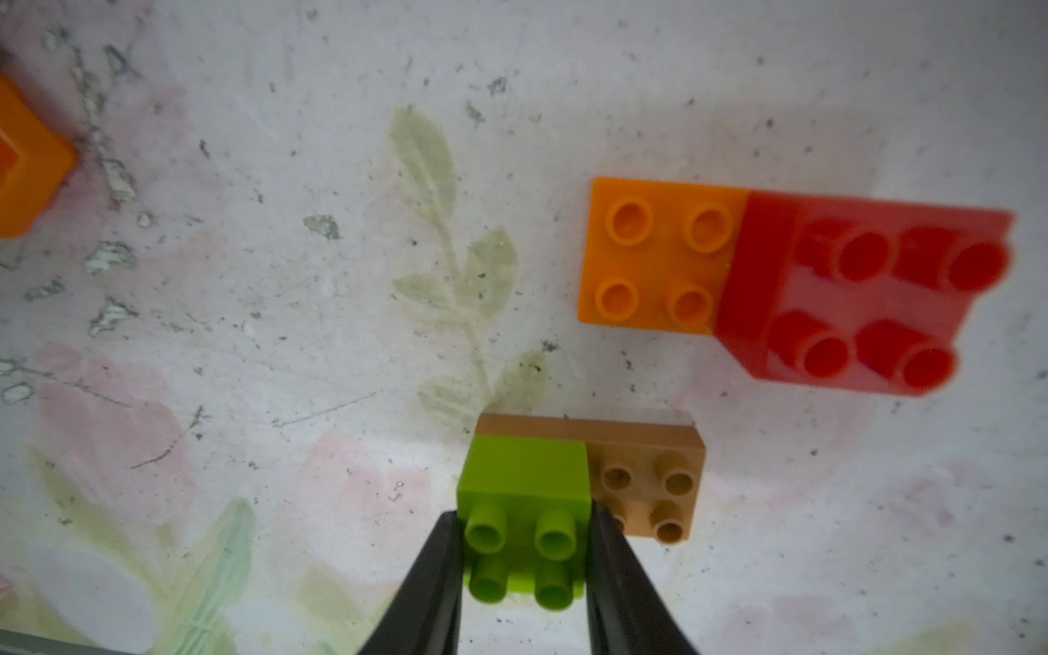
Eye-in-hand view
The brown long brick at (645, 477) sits 10.2 centimeters from the camera.
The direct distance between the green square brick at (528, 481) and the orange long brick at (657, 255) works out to 5.7 centimeters.
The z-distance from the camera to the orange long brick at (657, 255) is 8.1 centimeters.
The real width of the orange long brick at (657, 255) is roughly 3.1 centimeters.
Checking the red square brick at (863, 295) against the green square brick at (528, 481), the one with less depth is the red square brick.
